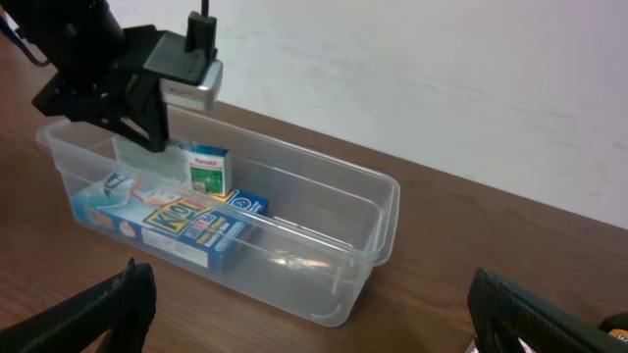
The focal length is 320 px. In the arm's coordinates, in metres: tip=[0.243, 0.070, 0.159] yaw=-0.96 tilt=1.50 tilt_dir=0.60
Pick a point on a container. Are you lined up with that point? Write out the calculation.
Container: at (301, 266)
Going straight down, the gripper lands: below the picture
Error right in the picture ≈ 0.007 m
Error up in the picture ≈ 0.116 m
Picture right, in the arm's axes = (cos(yaw), sin(yaw)) = (cos(-0.96), sin(-0.96)) = (0.574, -0.819)
Picture up, in the arm's axes = (-sin(yaw), cos(yaw)) = (0.819, 0.574)
Move = error right * picture right + error up * picture up = 0.007 * (0.574, -0.819) + 0.116 * (0.819, 0.574) = (0.099, 0.061) m
New position = tip + move = (0.243, 0.070) + (0.099, 0.061) = (0.342, 0.131) m
Length of the move = sqrt(0.099^2 + 0.061^2) = 0.116 m
Lined up (within 0.02 m)? 0.116 >= 0.02, so no
